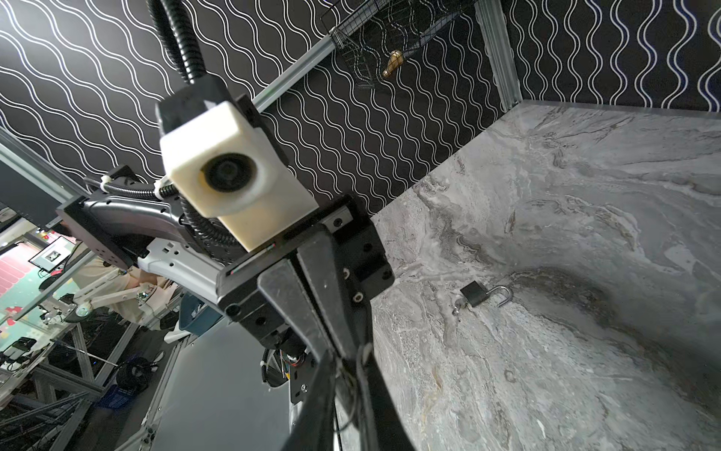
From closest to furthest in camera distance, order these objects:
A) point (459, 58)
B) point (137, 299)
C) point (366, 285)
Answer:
point (366, 285) → point (459, 58) → point (137, 299)

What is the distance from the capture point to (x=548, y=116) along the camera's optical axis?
1.883 feet

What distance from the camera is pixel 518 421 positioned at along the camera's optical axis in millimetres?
278

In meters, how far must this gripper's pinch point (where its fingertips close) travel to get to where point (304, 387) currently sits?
0.43

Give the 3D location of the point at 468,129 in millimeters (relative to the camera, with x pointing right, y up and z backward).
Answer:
(358, 251, -750)

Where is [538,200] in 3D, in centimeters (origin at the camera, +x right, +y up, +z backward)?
(33.8, 3.1, -44.7)

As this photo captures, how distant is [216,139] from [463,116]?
788 mm

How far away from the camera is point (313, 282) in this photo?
0.401ft

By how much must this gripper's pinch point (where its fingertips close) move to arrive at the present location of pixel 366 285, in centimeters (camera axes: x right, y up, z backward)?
(1.3, 1.0, -7.2)

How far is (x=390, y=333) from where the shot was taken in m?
0.44

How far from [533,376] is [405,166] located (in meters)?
0.56

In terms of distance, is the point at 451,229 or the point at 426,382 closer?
the point at 426,382

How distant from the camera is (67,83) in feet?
1.61

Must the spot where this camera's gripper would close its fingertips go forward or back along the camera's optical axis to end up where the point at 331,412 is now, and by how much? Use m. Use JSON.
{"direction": "back", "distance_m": 0.028}

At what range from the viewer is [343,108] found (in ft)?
2.10

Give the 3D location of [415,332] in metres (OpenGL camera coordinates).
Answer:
(0.110, -0.174, -0.414)

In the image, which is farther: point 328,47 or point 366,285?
point 328,47

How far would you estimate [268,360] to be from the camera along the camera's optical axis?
1.771 ft

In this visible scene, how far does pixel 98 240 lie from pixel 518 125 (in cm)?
83.0

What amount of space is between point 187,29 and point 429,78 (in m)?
0.67

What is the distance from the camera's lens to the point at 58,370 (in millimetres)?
2065

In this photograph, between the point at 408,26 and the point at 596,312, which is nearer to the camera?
the point at 596,312

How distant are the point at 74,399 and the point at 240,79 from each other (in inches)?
121.39

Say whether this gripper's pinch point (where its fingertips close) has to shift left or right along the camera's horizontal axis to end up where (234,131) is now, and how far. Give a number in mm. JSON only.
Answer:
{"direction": "left", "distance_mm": 40}

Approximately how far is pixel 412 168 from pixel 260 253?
0.68m

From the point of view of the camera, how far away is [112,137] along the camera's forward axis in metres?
0.54

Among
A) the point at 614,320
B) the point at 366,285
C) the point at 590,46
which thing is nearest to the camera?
the point at 366,285
